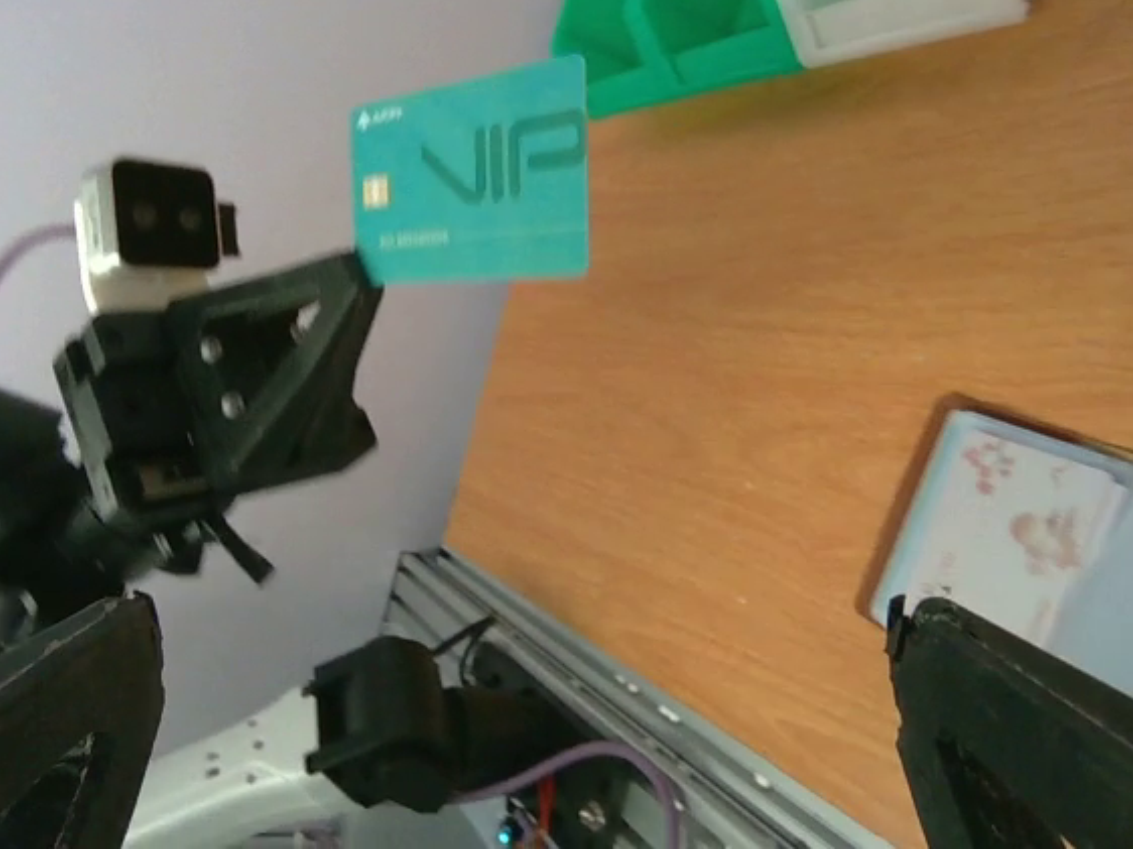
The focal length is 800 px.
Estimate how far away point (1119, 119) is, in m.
0.307
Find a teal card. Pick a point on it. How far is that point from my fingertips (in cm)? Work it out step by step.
Where the fingertips would meet: at (523, 640), depth ~ 9.5 cm
Teal card: at (468, 168), depth ~ 21.8 cm
Ahead = object depth - fingertip depth = 21.8 - 9.5 = 12.3 cm
Right of the fingertips ~ -1.4 cm
Down from the fingertips ~ -8.6 cm
Total distance = sqrt(ahead**2 + right**2 + down**2) = sqrt(12.3**2 + (-1.4)**2 + (-8.6)**2) = 15.1 cm
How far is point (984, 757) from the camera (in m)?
0.077
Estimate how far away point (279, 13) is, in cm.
72.8
